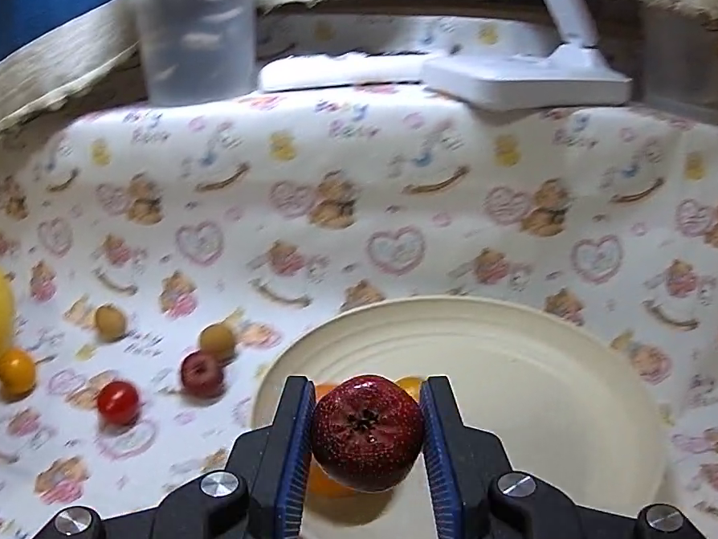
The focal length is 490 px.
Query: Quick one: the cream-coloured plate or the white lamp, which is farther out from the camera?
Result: The farther one is the white lamp.
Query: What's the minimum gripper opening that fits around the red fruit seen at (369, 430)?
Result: Approximately 2.6 centimeters.
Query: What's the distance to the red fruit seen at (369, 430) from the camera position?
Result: Depth: 10.8 centimeters.
